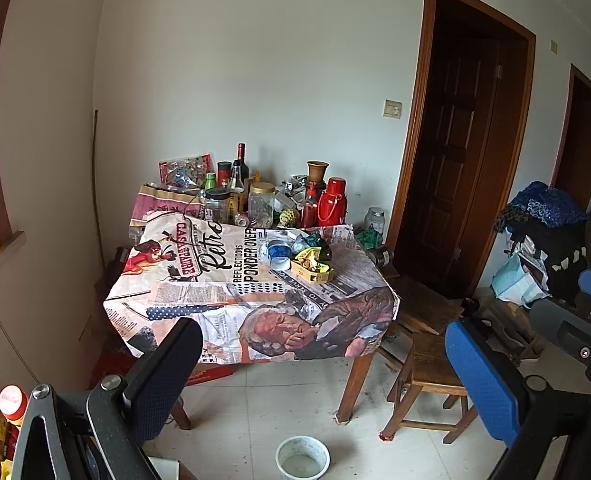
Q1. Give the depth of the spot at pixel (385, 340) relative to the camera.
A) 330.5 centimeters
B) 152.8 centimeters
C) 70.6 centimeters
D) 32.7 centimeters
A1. B

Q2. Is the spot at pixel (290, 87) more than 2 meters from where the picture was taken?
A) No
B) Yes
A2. A

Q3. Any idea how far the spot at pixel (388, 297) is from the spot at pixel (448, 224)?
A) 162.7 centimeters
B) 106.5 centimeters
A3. A

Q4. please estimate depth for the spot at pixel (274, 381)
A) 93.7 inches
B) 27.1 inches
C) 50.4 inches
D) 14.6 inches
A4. C

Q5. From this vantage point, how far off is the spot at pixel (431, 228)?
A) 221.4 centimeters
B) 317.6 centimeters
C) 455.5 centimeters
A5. A

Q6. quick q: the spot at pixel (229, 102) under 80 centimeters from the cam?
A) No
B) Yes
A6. A

